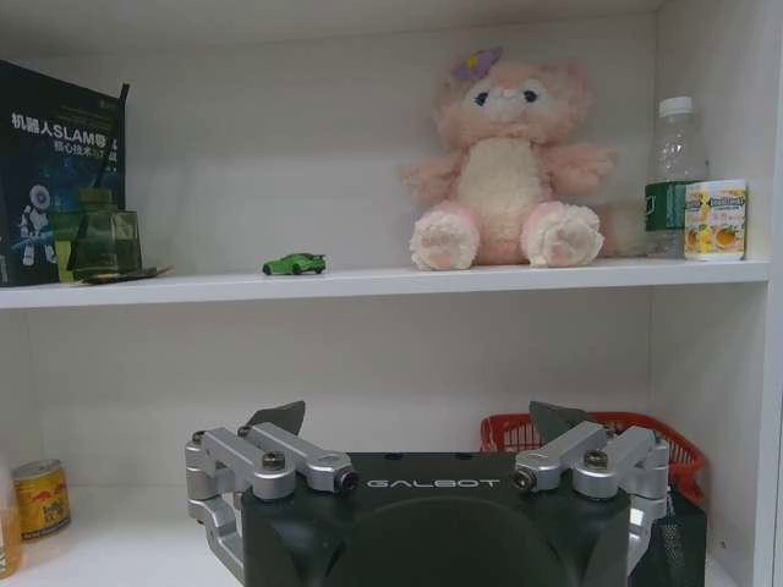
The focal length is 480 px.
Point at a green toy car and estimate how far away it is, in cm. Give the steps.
Pixel: (295, 262)
Opposite edges: (263, 264), (326, 264)
Apparent size = 326 - 263 = 63 px
Actual size ≈ 7.7 cm
Depth = focal length × actual size / apparent size = 480 × 7.7 / 63 = 58.7 cm
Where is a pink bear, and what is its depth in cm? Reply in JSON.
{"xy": [504, 165], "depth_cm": 55.4}
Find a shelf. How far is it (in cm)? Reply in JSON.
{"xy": [368, 285], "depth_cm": 47.1}
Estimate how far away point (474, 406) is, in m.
0.722
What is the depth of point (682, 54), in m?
0.580
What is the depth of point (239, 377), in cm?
74.2
